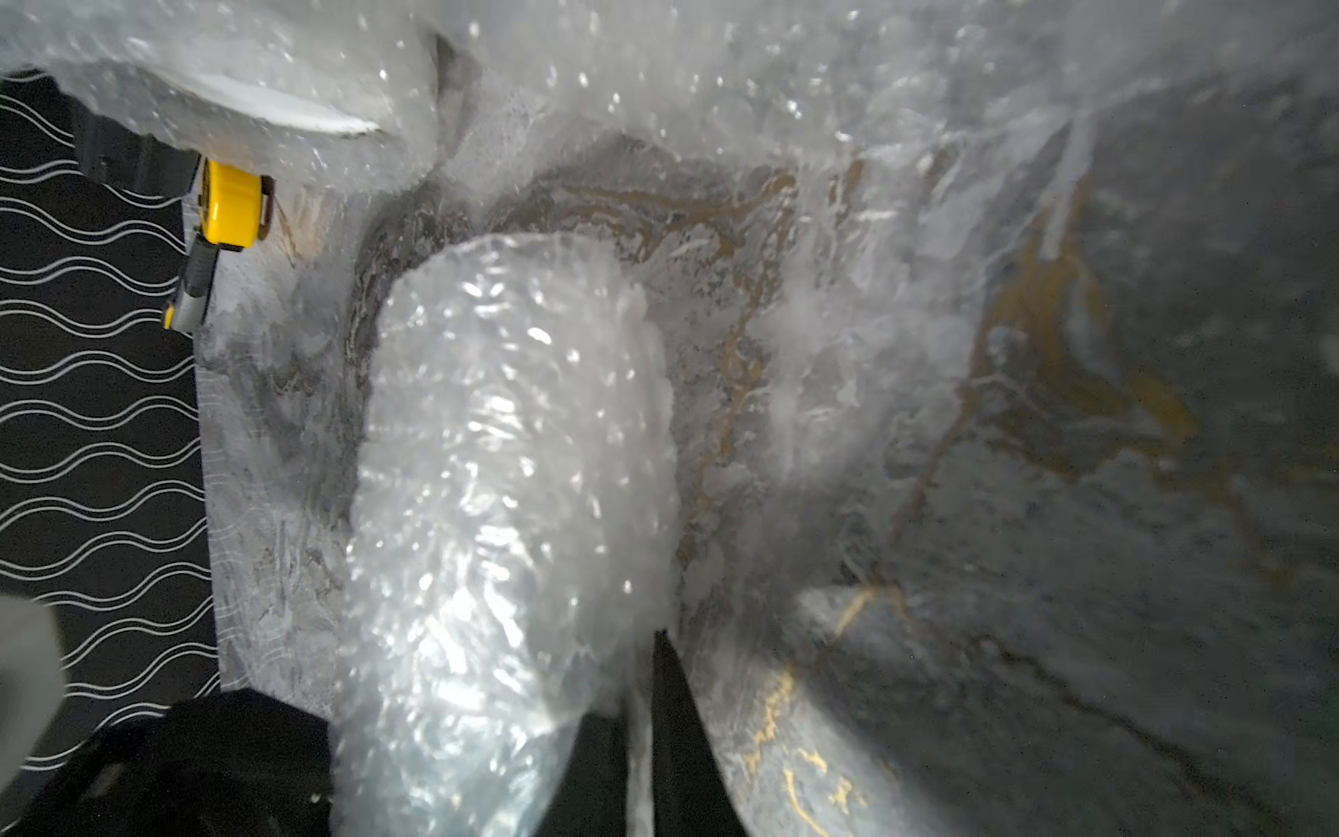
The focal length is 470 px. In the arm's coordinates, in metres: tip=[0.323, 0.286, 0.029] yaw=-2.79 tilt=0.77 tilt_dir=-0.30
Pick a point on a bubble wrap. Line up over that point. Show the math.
Bubble wrap: pixel (127, 54)
Spot straight below the gripper: (653, 679)
Error right in the image ≈ -0.115 m
Error up in the image ≈ 0.130 m
Image right, in the arm's axes = (cos(yaw), sin(yaw)) = (cos(-2.79), sin(-2.79)) = (-0.939, -0.344)
Image up, in the arm's axes = (-sin(yaw), cos(yaw)) = (0.344, -0.939)
Move = error right × image right + error up × image up = -0.115 × (-0.939, -0.344) + 0.130 × (0.344, -0.939) = (0.153, -0.083) m
New position = tip + move = (0.323, 0.286) + (0.153, -0.083) = (0.476, 0.203) m
Length of the move = √(0.153² + (-0.083)²) = 0.174 m
Lined up already (within 0.02 m)? 0.174 ≥ 0.02, so no
